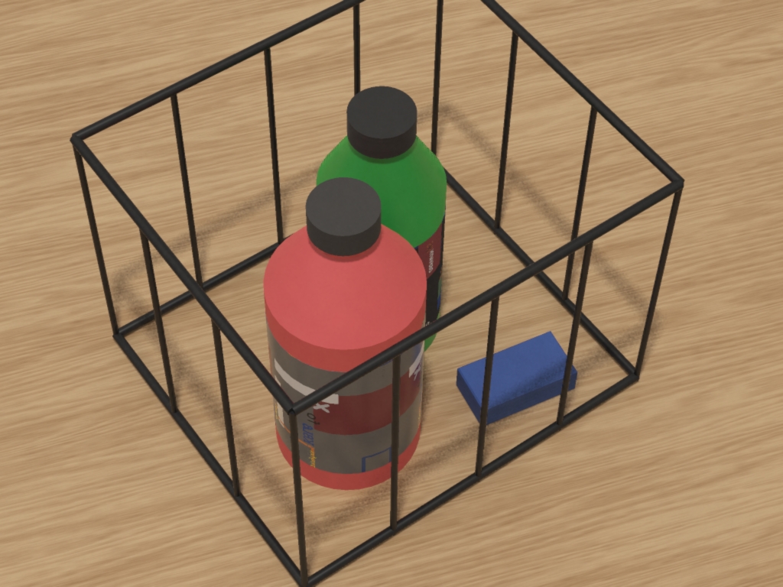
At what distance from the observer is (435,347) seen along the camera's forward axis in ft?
2.73

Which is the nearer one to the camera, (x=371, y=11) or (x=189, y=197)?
(x=189, y=197)

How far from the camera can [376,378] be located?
0.71 meters

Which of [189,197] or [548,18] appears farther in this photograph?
[548,18]

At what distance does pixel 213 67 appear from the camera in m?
0.74

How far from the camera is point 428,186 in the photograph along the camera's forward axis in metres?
0.74

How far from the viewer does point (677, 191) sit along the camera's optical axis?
702 mm

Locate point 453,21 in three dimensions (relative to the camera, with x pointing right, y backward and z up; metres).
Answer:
(0.035, -0.965, 0.155)

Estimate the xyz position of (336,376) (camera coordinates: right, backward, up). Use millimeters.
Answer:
(-23, -708, -35)

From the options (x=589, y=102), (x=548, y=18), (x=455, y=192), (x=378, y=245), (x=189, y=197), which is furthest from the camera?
(x=548, y=18)

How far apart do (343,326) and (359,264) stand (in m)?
0.03

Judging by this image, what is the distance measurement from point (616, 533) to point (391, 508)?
0.347 ft

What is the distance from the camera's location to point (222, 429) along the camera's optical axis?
804 millimetres

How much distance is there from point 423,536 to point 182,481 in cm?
11.5

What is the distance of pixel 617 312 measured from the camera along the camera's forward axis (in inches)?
33.31

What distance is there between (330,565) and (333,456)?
0.05m

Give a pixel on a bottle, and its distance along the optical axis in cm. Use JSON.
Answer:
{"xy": [339, 325], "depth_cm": 68.8}

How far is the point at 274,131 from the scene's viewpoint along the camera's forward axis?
0.79 meters
